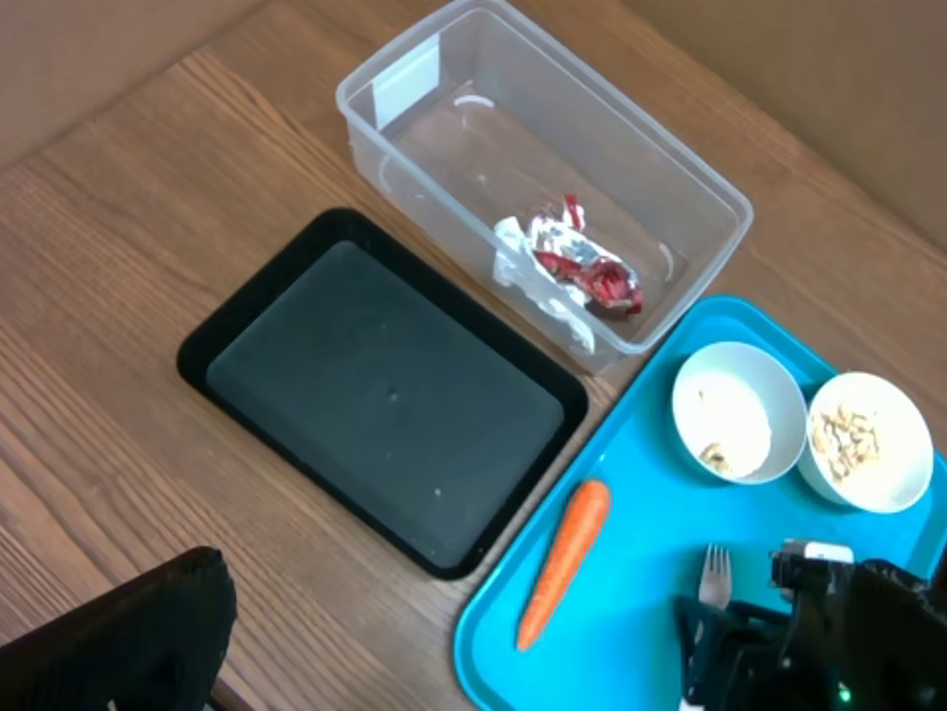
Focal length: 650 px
| gripper tip distance to the carrot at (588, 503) | 41.3 centimetres |
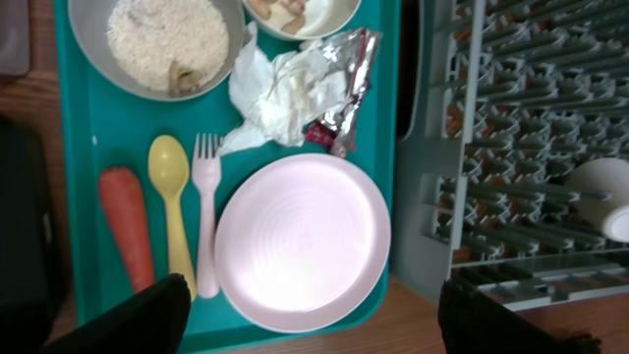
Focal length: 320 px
| gripper tip distance to the white napkin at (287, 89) | 22.4 centimetres |
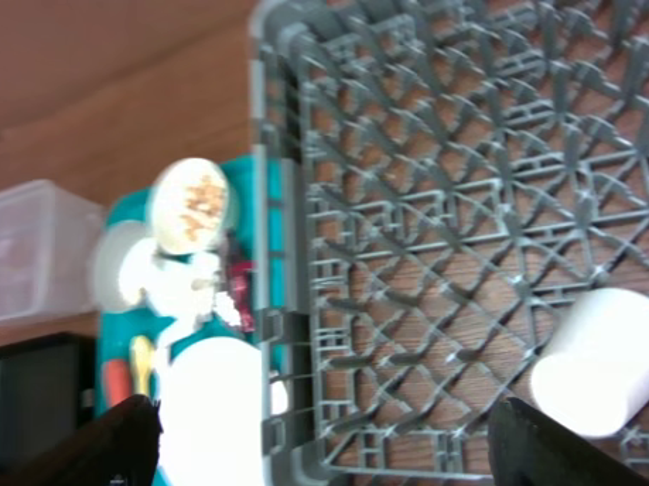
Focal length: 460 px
| gripper tip distance to the white cup at (614, 353) | 25.3 centimetres |
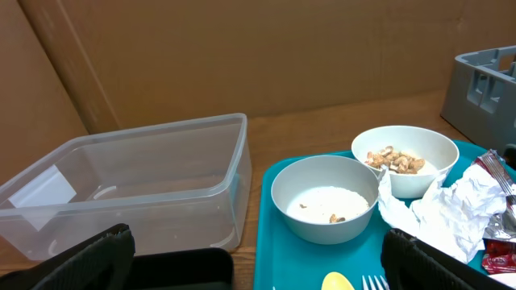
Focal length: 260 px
| gripper tip distance to the white napkin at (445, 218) | 23.2 centimetres |
